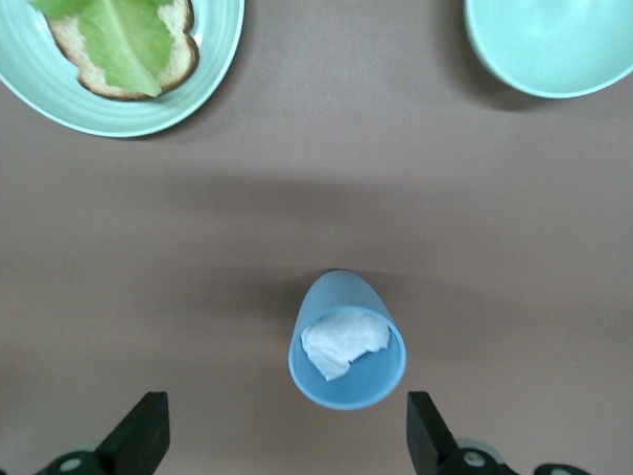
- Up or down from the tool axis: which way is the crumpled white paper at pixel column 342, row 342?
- It's down.
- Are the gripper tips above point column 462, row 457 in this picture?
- Yes.
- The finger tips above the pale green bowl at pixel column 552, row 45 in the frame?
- No.
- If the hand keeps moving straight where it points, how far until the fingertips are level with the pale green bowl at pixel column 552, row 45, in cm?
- 15.3cm forward.
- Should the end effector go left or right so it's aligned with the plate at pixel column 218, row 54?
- Left, as far as I can tell.
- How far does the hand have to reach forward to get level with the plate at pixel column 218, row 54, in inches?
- About 6.0in.
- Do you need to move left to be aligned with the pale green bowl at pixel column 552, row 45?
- no
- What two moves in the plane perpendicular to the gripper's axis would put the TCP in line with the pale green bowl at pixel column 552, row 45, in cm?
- It's 18.7cm right and 20.0cm up in the gripper's frame.
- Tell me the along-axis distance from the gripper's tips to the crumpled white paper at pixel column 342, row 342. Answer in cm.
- About 15.8cm.
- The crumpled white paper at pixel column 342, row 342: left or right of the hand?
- From what I can see, right.
